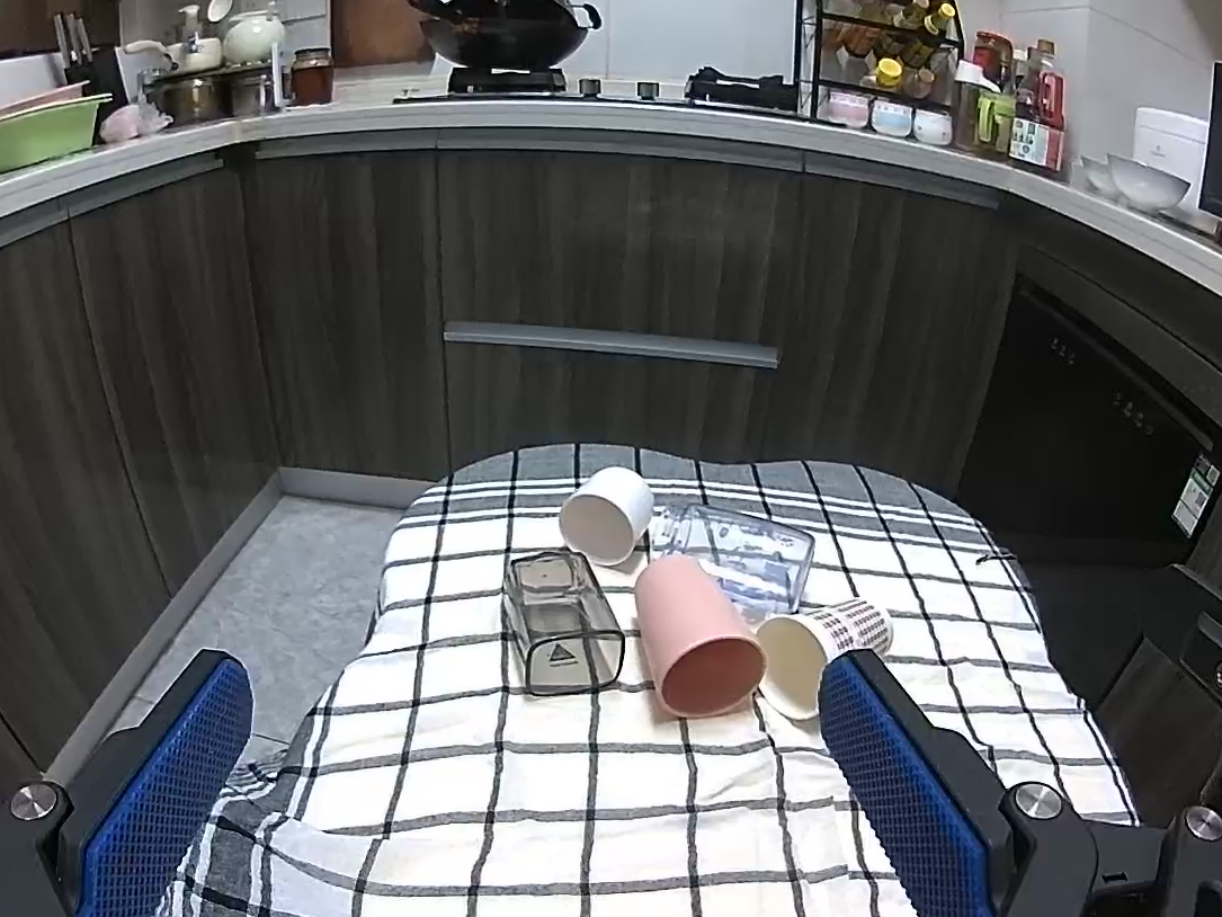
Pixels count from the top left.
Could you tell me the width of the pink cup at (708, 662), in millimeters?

Approximately 68mm.

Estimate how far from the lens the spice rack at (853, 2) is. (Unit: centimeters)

Approximately 110.8cm.

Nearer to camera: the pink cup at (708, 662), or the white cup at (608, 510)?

The pink cup.

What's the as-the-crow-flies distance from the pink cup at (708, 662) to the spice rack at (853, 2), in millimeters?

Approximately 1391mm.

